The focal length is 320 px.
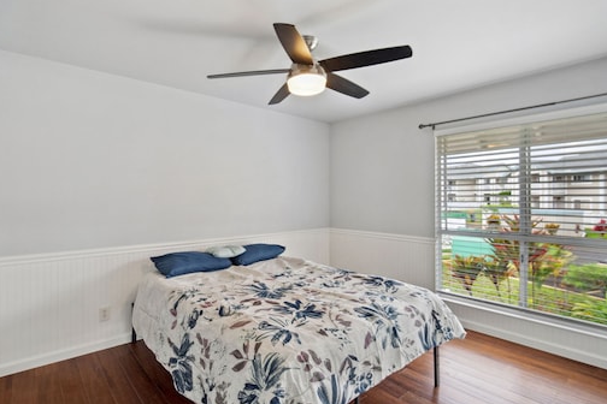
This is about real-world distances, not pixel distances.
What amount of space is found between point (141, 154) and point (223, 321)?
1.95 meters

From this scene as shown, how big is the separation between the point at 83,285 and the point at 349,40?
2928 millimetres

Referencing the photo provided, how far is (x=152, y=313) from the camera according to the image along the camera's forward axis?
7.89 ft

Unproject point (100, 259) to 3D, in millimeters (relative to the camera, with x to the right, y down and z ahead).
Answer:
(-1810, 504, 2711)

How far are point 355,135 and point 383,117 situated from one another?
461 millimetres

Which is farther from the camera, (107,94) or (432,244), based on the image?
(432,244)

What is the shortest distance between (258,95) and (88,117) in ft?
5.38

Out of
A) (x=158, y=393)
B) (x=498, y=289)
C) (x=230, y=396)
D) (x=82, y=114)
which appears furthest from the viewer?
(x=498, y=289)

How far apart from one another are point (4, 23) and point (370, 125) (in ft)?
12.0

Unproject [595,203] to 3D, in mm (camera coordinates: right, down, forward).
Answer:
(2377, 7, 2783)

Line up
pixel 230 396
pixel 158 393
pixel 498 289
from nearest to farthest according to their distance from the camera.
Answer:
pixel 230 396, pixel 158 393, pixel 498 289

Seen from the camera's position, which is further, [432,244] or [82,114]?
[432,244]

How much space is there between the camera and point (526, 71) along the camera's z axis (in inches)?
115

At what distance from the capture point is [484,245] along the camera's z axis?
11.2 feet

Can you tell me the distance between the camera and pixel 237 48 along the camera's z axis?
2.32 meters

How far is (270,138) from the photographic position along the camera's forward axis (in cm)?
402

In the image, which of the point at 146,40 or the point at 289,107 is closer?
the point at 146,40

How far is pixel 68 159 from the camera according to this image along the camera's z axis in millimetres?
2531

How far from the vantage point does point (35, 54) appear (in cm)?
232

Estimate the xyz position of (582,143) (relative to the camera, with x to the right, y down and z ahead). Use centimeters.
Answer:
(233, -50, 283)

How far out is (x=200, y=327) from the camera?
184 cm

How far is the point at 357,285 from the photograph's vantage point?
98.8 inches

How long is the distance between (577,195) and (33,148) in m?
4.49
